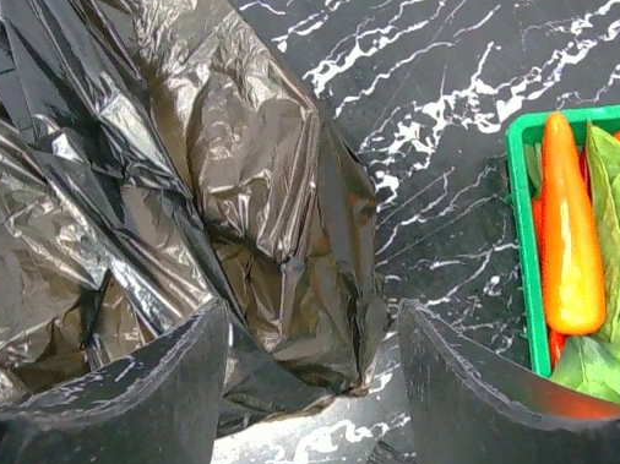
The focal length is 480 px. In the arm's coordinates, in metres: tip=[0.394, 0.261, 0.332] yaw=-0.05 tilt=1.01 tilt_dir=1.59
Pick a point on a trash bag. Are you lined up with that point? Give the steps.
Trash bag: at (132, 170)
Where the gripper would land if lowered vertically: (335, 313)
Offset right in the picture ≈ -0.081 m
Offset up in the picture ≈ 0.059 m
Picture right, in the arm's axes = (cos(yaw), sin(yaw)) = (cos(-0.05), sin(-0.05)) = (0.999, -0.050)
Picture up, in the arm's axes = (-sin(yaw), cos(yaw)) = (0.050, 0.999)
Move = offset right · picture right + offset up · picture up = -0.081 · (0.999, -0.050) + 0.059 · (0.050, 0.999) = (-0.078, 0.063) m
Goal = tip + move = (0.394, 0.261) + (-0.078, 0.063) = (0.316, 0.324) m
Distance to move = √((-0.078)² + 0.063²) = 0.100 m
Lined up (within 0.02 m)? 0.100 ≥ 0.02, so no
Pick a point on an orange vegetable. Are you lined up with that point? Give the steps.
Orange vegetable: at (574, 274)
Where the gripper would land if lowered vertically: (335, 313)
Offset right in the picture ≈ 0.171 m
Offset up in the picture ≈ 0.028 m
Picture right, in the arm's axes = (cos(yaw), sin(yaw)) = (cos(-0.05), sin(-0.05)) = (0.999, -0.050)
Picture up, in the arm's axes = (-sin(yaw), cos(yaw)) = (0.050, 0.999)
Move = offset right · picture right + offset up · picture up = 0.171 · (0.999, -0.050) + 0.028 · (0.050, 0.999) = (0.172, 0.019) m
Goal = tip + move = (0.394, 0.261) + (0.172, 0.019) = (0.566, 0.280) m
Distance to move = √(0.172² + 0.019²) = 0.173 m
Lined up (within 0.02 m)? 0.173 ≥ 0.02, so no
